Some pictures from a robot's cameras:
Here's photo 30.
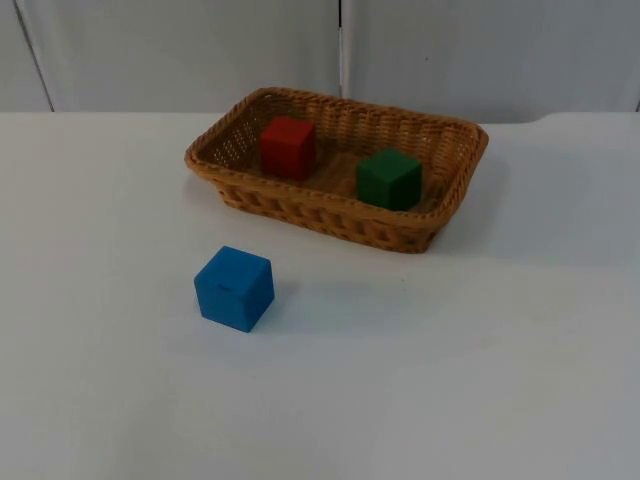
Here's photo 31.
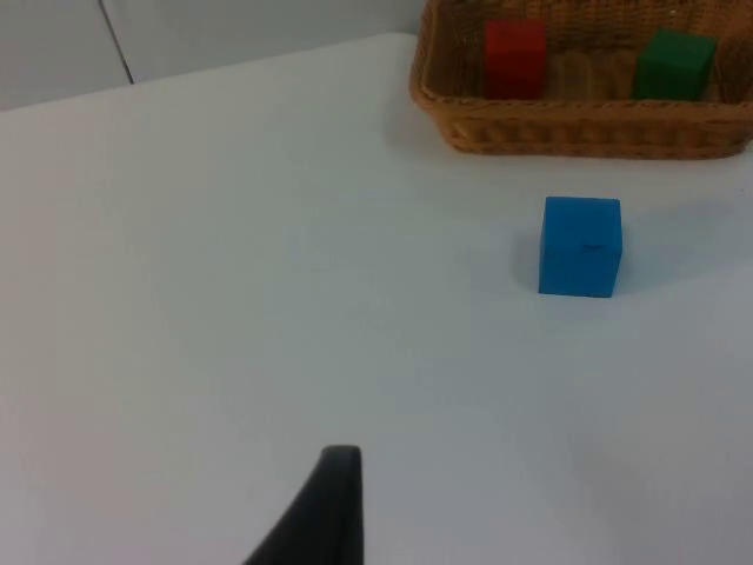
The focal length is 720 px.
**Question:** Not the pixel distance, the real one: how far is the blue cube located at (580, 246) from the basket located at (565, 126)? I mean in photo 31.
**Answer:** About 13 cm

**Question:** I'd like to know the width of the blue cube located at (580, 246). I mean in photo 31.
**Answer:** About 5 cm

